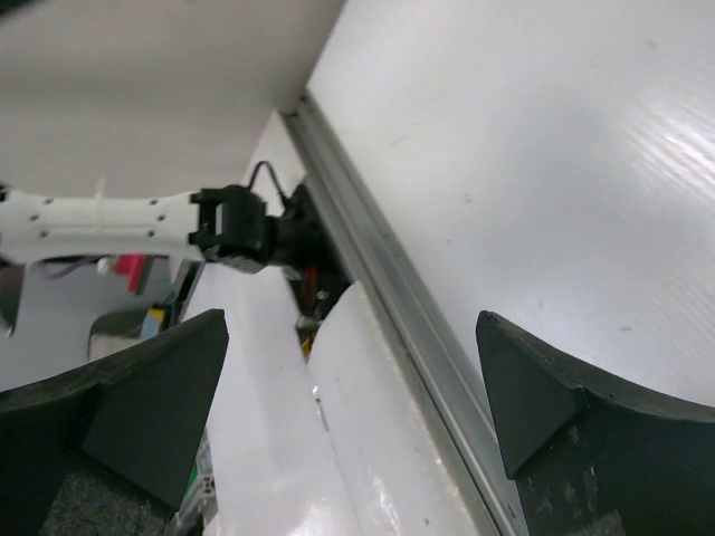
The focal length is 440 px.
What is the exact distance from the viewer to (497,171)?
0.353 m

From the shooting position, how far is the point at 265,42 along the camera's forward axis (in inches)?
25.55

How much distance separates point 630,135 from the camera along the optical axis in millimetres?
273

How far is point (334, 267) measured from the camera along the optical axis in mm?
524

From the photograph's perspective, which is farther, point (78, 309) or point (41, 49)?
point (78, 309)

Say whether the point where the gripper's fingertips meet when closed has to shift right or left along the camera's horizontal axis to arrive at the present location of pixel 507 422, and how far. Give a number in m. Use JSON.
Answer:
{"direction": "right", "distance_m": 0.043}

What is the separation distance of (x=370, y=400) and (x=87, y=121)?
0.580 metres

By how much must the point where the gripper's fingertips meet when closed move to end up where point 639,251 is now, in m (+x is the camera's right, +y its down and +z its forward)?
(0.169, -0.027, 0.111)

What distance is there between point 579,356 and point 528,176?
135 millimetres

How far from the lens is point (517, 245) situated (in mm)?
329

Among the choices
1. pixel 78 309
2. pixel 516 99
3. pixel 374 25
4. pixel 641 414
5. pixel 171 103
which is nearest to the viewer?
pixel 641 414

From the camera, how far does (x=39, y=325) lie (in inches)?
98.80

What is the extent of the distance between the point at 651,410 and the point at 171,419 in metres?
0.103

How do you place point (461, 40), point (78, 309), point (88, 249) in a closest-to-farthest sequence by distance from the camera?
point (461, 40) → point (88, 249) → point (78, 309)

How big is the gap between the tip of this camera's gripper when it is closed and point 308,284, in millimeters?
406

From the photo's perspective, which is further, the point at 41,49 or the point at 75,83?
the point at 75,83

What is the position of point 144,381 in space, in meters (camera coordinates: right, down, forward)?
(-0.048, 0.025, 0.095)

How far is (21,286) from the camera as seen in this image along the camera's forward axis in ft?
3.062

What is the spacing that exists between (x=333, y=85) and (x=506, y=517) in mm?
531

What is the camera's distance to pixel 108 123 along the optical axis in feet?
2.147

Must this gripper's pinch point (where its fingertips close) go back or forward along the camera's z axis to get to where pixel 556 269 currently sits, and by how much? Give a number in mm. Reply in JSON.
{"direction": "forward", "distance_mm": 152}

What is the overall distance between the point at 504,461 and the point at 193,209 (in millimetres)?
424

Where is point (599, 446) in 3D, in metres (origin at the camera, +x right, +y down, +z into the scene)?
(0.038, 0.030, 0.071)

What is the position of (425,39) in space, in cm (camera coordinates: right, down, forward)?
(6.0, -23.3, 45.0)

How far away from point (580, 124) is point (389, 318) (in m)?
0.247

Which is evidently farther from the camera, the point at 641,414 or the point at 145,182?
the point at 145,182

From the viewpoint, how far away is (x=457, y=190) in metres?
0.387
